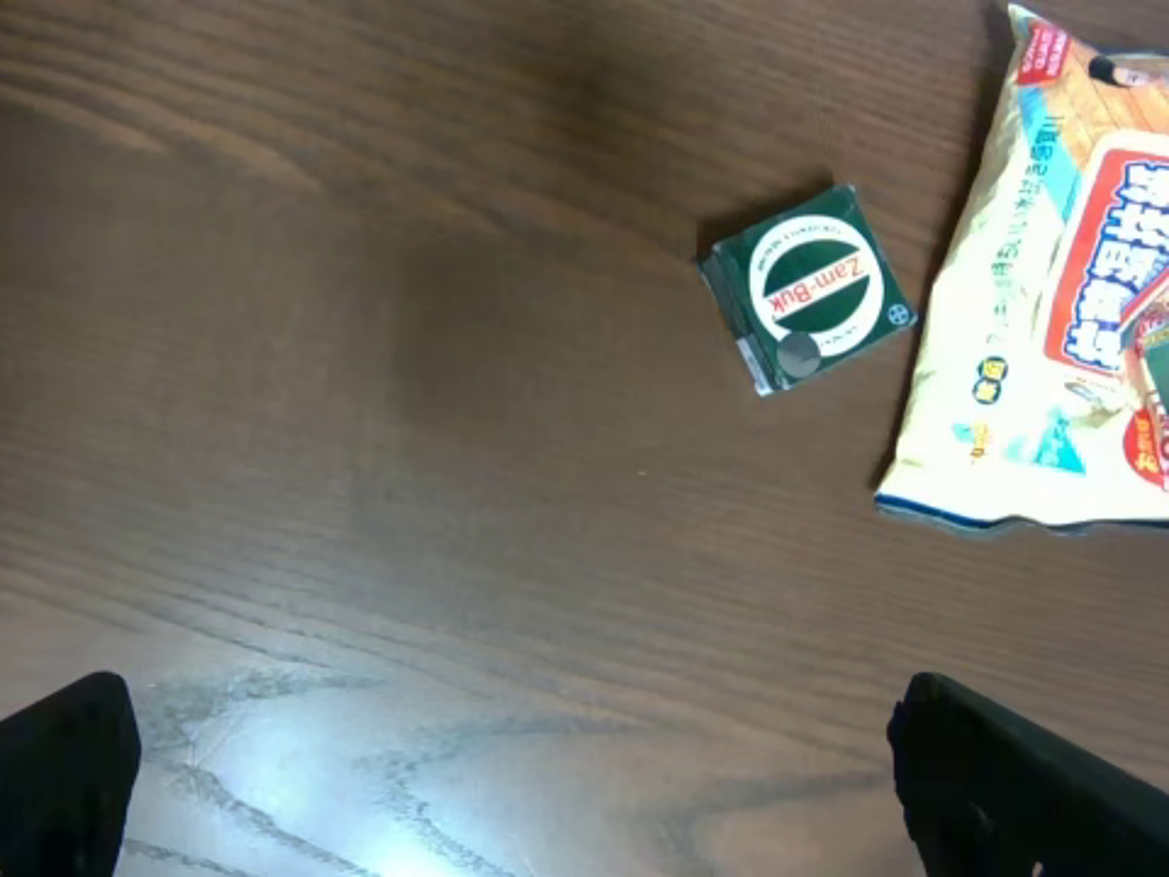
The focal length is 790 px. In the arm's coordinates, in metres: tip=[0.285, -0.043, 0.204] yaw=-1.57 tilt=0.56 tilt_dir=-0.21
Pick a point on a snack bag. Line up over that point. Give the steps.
Snack bag: at (1126, 186)
Where the gripper would land: (430, 578)
Offset right in the image ≈ 0.248 m
Offset up in the image ≈ 0.147 m
Image right, in the arm's axes = (cos(yaw), sin(yaw)) = (cos(-1.57), sin(-1.57)) = (0.001, -1.000)
Image up, in the arm's axes = (-sin(yaw), cos(yaw)) = (1.000, 0.001)
Move = offset right × image right + offset up × image up = 0.248 × (0.001, -1.000) + 0.147 × (1.000, 0.001) = (0.147, -0.248) m
Target = tip + move = (0.285, -0.043) + (0.147, -0.248) = (0.432, -0.291) m
Distance to move = √(0.147² + (-0.248)²) = 0.288 m
Lined up already (within 0.02 m)? 0.288 ≥ 0.02, so no
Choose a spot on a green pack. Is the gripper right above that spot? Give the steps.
Green pack: at (802, 281)
Where the gripper would land: (430, 578)
Offset right in the image ≈ 0.139 m
Offset up in the image ≈ 0.115 m
Image right, in the arm's axes = (cos(yaw), sin(yaw)) = (cos(-1.57), sin(-1.57)) = (0.001, -1.000)
Image up, in the arm's axes = (-sin(yaw), cos(yaw)) = (1.000, 0.001)
Move = offset right × image right + offset up × image up = 0.139 × (0.001, -1.000) + 0.115 × (1.000, 0.001) = (0.115, -0.139) m
Target = tip + move = (0.285, -0.043) + (0.115, -0.139) = (0.400, -0.182) m
Distance to move = √(0.115² + (-0.139)²) = 0.180 m
Lined up (within 0.02 m)? 0.180 ≥ 0.02, so no
